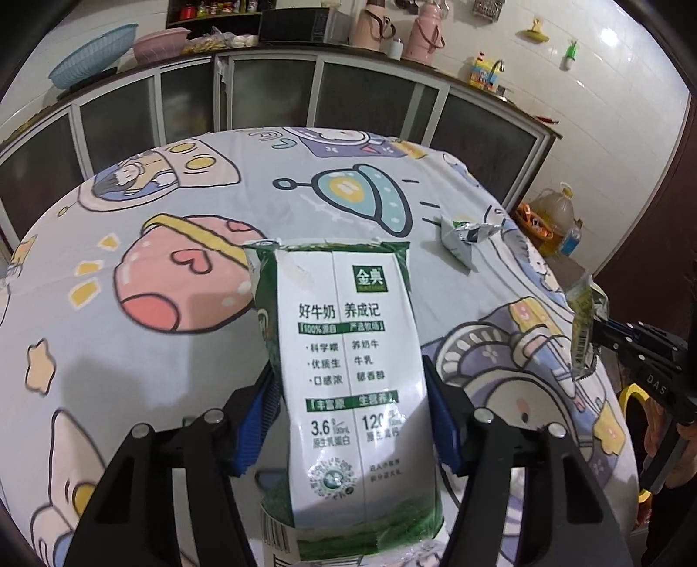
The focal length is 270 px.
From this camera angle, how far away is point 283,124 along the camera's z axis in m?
1.203

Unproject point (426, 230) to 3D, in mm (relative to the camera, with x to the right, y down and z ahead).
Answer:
(94, -81, 307)

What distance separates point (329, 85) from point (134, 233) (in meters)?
1.188

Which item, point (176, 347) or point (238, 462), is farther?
point (176, 347)

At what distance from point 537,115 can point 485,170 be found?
0.711m

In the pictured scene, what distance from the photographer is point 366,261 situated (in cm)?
11.1

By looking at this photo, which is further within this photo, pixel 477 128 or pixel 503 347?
pixel 477 128

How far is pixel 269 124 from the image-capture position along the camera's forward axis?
122.0 cm

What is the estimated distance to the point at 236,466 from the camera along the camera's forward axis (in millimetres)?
60

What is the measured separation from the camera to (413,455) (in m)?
0.084

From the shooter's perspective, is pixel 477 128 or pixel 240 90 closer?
pixel 477 128

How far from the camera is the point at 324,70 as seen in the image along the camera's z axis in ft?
2.956

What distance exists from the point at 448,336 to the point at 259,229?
20.3 cm

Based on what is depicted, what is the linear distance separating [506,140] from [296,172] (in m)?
1.058

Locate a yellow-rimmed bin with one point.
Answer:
(626, 396)

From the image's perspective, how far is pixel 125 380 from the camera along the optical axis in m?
0.135

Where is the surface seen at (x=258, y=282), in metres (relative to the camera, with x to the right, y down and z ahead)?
(-0.037, -0.006, 0.107)

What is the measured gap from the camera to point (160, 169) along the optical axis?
29.0 centimetres
